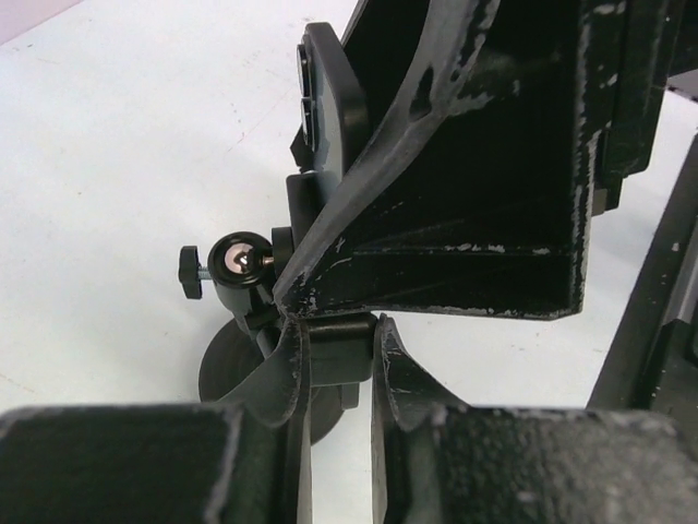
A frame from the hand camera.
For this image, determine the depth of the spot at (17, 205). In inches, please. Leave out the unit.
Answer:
15.2
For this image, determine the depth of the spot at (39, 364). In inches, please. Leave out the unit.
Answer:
12.8
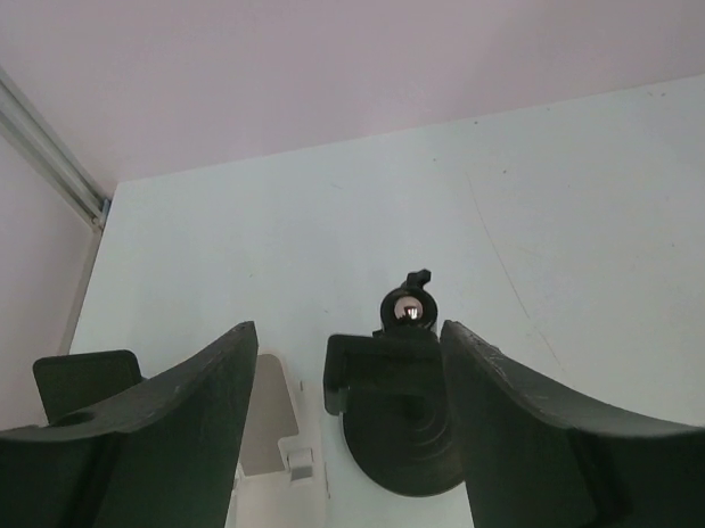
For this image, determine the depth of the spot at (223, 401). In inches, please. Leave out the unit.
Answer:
4.2
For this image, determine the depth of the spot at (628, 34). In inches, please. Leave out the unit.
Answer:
18.7
